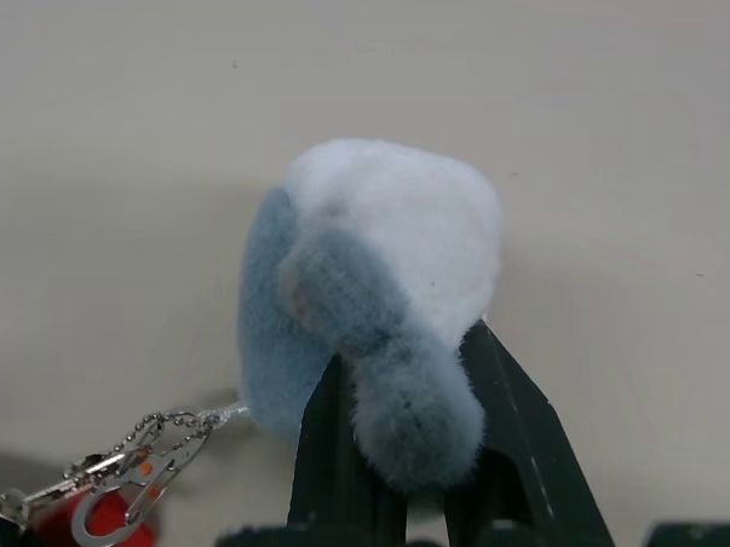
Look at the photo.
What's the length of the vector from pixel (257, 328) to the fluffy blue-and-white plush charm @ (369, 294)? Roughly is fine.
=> approx. 4 cm
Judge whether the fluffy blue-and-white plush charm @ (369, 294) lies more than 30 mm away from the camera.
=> yes
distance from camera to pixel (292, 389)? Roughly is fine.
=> approx. 9 cm
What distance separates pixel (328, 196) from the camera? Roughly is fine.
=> approx. 8 cm
